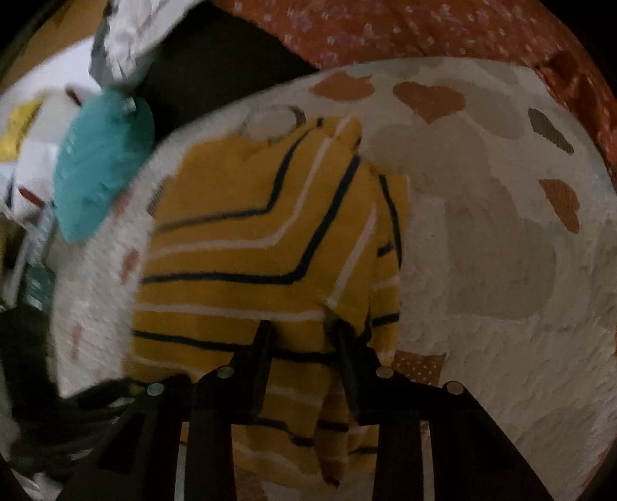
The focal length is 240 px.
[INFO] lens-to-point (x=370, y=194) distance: 12.9 cm
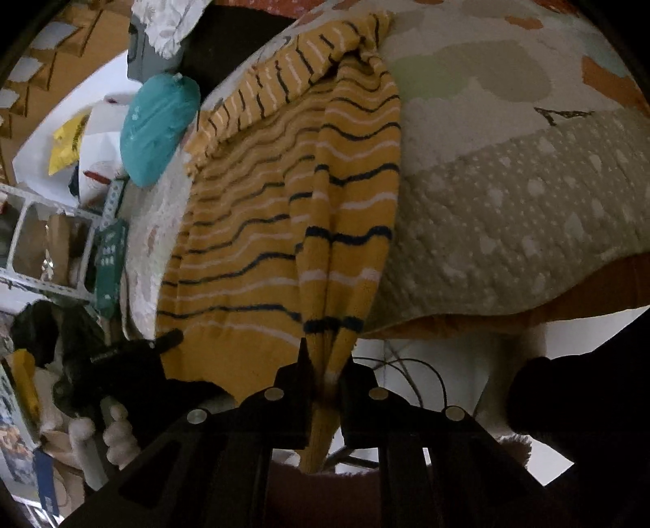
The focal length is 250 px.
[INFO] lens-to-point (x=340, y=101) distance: 15.9 cm
